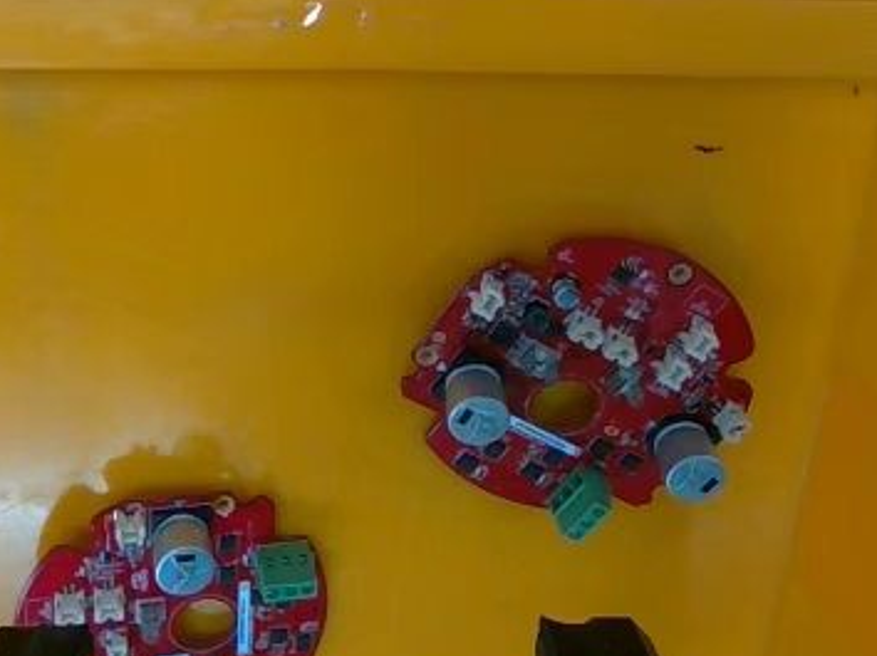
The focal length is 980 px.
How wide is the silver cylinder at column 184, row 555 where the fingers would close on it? Approx. 1.6 centimeters.
